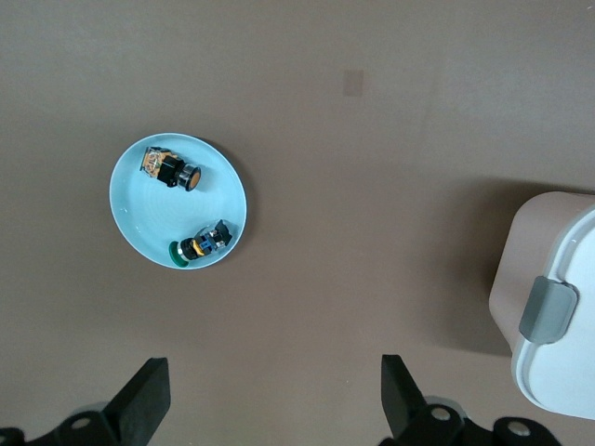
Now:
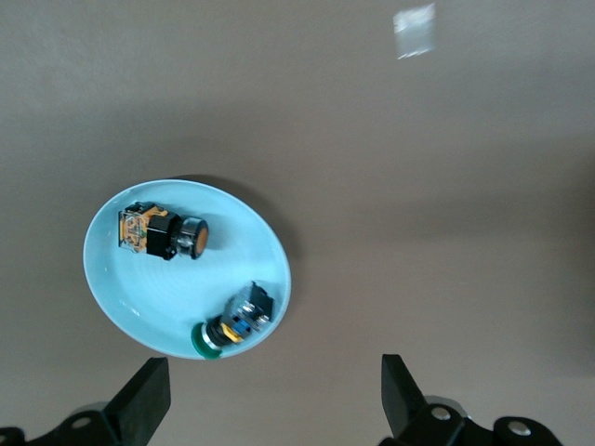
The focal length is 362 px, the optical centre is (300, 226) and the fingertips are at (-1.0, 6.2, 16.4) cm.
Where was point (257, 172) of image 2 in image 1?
[242, 146]
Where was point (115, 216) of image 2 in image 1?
[143, 149]
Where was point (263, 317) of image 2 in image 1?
[221, 242]
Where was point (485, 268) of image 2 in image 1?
[378, 246]
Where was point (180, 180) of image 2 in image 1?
[191, 137]
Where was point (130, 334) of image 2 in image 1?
[127, 239]
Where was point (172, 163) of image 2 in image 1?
[188, 126]
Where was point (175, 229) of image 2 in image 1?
[179, 167]
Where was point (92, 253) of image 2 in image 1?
[120, 171]
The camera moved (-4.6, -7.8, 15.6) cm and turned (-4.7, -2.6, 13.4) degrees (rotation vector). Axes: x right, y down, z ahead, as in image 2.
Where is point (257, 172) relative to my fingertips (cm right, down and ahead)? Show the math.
Match in image 1: (242, 146)
Lens distortion: small
Corrected for the turn = (242, 146) rotated by (4.7, 2.6, -13.4) degrees = (237, 129)
Disparity in y = 129 - 172 = -43 px
Pixels from centre = 129 - 226 = -97 px
Depth = (focal length * move down - pixels from centre * move ahead) / disparity = (362 * (-7.8) - (-97) * 15.6) / (-43) = (-2823.6 - (-1513.2)) / (-43) = -1310.4 / (-43) = 30.5 cm
Right of the camera = (x - centre x) * depth / focal length = (257 - 300) * 30.5 / 362 = -3.6 cm
Down from the camera = (y - centre y) * depth / focal length = (172 - 226) * 30.5 / 362 = -4.5 cm
Offset = (right, down, depth) - fingertips = (-3.6, -4.5, 30.5) - (-1.0, 6.2, 16.4) = (-2.6, -10.7, 14.1) cm
Is that point where the fingertips would close? no
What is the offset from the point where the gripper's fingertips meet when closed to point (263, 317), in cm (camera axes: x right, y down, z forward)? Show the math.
Match in image 1: (221, 242)
Lens distortion: small
Corrected for the turn = (221, 242) rotated by (4.7, 2.6, -13.4) degrees = (240, 228)
Disparity in y = 228 - 317 = -89 px
Pixels from centre = 228 - 226 = 2 px
Depth = (focal length * move down - pixels from centre * move ahead) / disparity = (362 * (-7.8) - 2 * 15.6) / (-89) = (-2823.6 - 31.2) / (-89) = -2854.8 / (-89) = 32.1 cm
Right of the camera = (x - centre x) * depth / focal length = (263 - 300) * 32.1 / 362 = -3.3 cm
Down from the camera = (y - centre y) * depth / focal length = (317 - 226) * 32.1 / 362 = 8.1 cm
Offset = (right, down, depth) - fingertips = (-3.3, 8.1, 32.1) - (-1.0, 6.2, 16.4) = (-2.3, 1.9, 15.7) cm
Is that point where the fingertips would close? no
